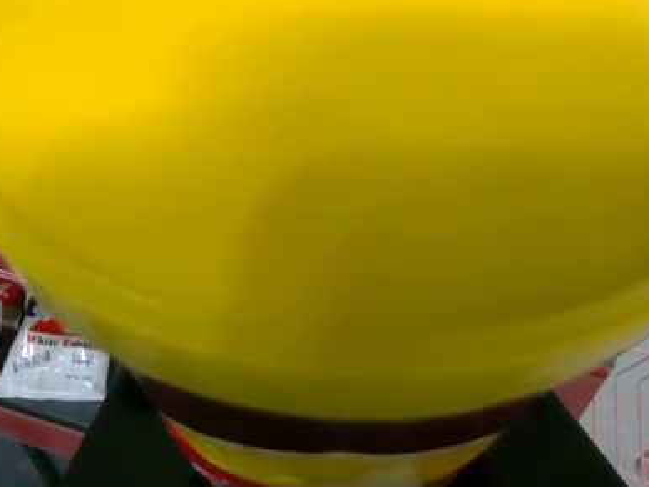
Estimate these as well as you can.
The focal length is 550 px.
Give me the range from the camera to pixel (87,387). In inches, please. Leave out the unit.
24.1
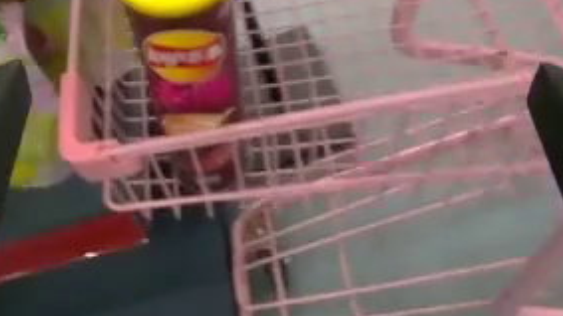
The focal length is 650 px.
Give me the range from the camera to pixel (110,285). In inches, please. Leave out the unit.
39.9
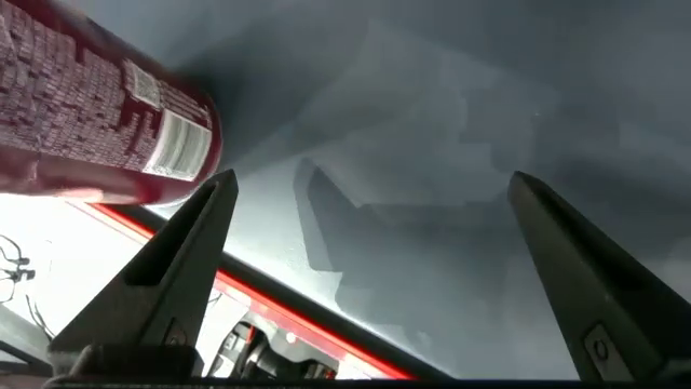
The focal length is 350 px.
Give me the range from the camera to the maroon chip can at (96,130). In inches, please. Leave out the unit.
4.0
